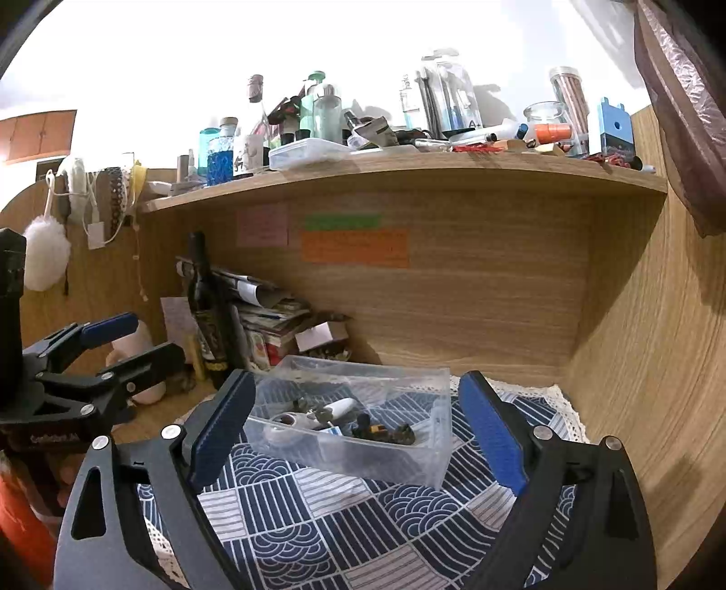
<question>Which is closer: the spot at pixel column 387, row 455, the spot at pixel column 289, row 337? Answer in a sentence.</question>
<answer>Comparing the spot at pixel column 387, row 455 and the spot at pixel column 289, row 337, the smaller distance from the camera belongs to the spot at pixel column 387, row 455.</answer>
<question>How far does the camera sit from the spot at pixel column 244, row 181 in inches? Answer in a sentence.</question>
<answer>The image puts the spot at pixel column 244, row 181 at a depth of 11.0 in.</answer>
<question>Please estimate how far the spot at pixel column 238, row 524 lies from the spot at pixel column 509, row 217. [inches] Answer in a sentence.</question>
<answer>Measured in 3D, the distance from the spot at pixel column 238, row 524 to the spot at pixel column 509, row 217 is 21.4 in.</answer>
<question>At what distance from the camera does the spot at pixel column 285, row 132 appear in inches? Answer in a sentence.</question>
<answer>The image puts the spot at pixel column 285, row 132 at a depth of 15.7 in.</answer>
